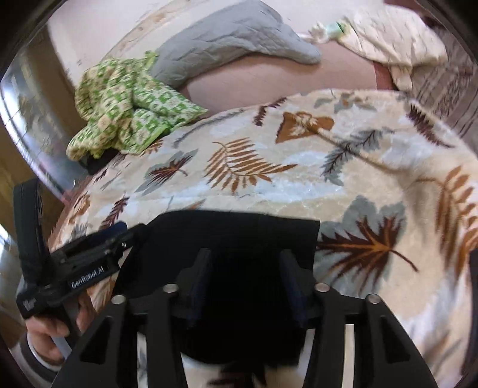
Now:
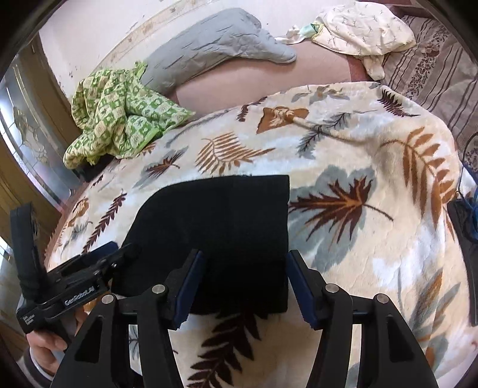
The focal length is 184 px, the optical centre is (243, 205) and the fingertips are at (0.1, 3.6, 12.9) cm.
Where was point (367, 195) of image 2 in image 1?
[396, 239]
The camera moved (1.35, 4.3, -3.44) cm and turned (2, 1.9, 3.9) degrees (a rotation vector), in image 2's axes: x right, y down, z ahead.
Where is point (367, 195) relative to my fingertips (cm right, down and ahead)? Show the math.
Match in image 1: (396, 239)
Lens distortion: too large to triangulate
Depth by eye ≈ 18.4 cm
Right of the camera ≈ 14.8 cm
Down from the camera ≈ -1.2 cm
Offset = (right, down, depth) - fingertips = (14.8, -1.2, 18.4) - (0.1, 3.6, 12.9) = (14.7, -4.8, 5.5) cm
Between the fingers? no
